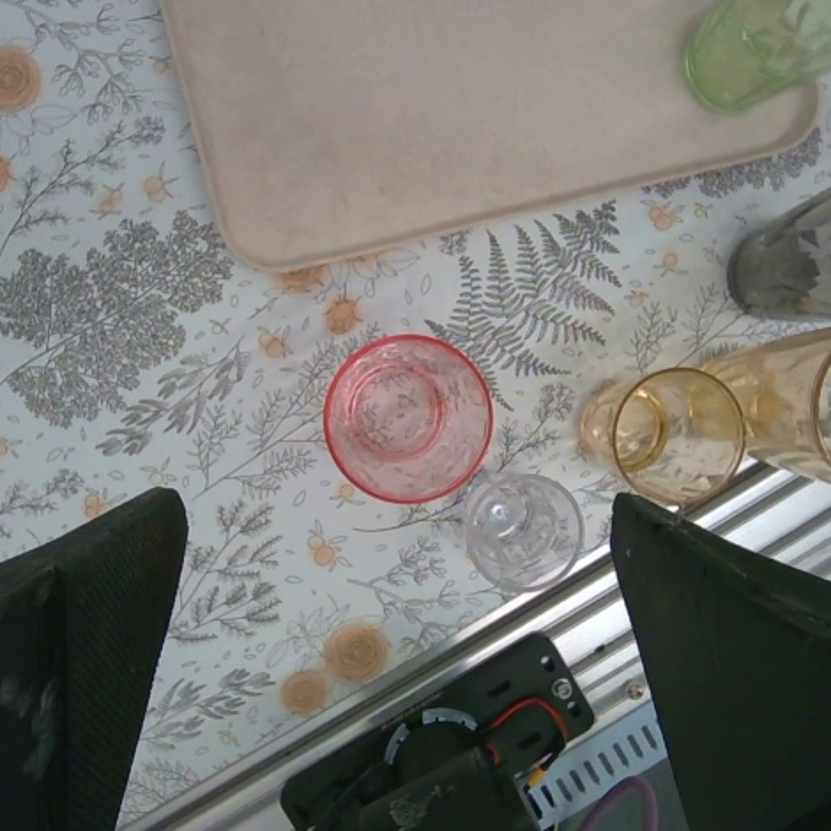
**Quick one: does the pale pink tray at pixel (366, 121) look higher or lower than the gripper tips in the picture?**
The pale pink tray at pixel (366, 121) is higher in the picture.

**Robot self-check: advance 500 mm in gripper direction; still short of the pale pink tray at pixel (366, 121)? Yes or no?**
No.

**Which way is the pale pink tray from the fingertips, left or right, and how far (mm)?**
Estimate: 19 mm left.

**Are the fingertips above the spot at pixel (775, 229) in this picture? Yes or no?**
No.

